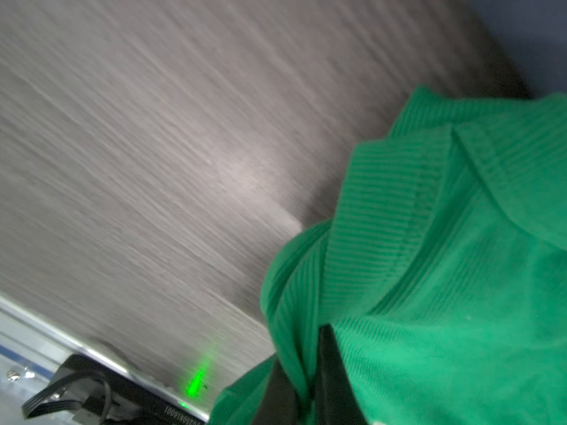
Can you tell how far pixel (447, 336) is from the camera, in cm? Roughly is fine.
Roughly 10 cm from the viewpoint.
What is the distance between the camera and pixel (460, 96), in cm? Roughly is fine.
Pixel (460, 96) sits about 8 cm away.
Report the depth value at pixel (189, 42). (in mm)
Looks like 85 mm.
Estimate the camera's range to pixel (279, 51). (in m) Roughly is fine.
Maybe 0.08 m.
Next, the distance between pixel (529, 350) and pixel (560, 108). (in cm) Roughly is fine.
Looks like 10 cm.
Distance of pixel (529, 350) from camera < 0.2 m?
Yes.
